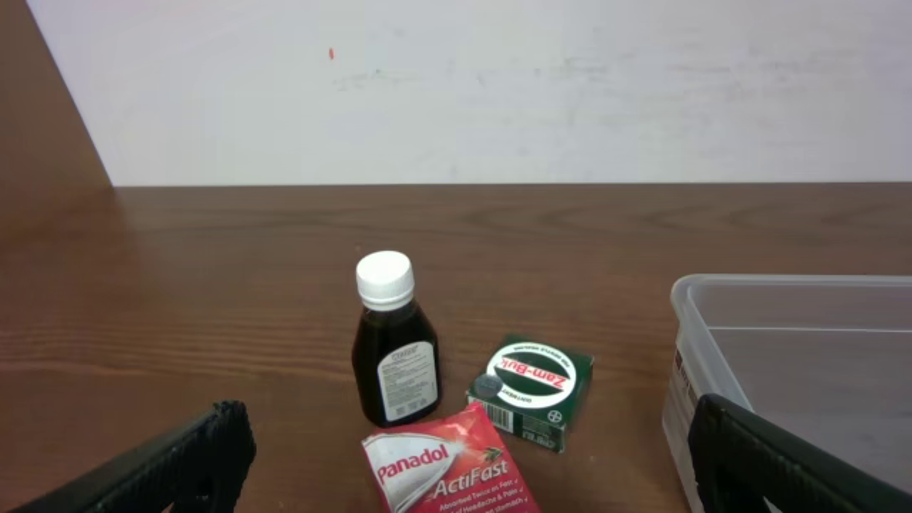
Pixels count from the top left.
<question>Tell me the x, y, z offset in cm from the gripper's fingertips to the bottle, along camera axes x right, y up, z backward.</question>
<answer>(-3.8, -1.5, -16.0)</answer>
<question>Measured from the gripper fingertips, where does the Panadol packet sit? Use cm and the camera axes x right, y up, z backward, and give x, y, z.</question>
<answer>(-0.5, -7.1, -13.1)</answer>
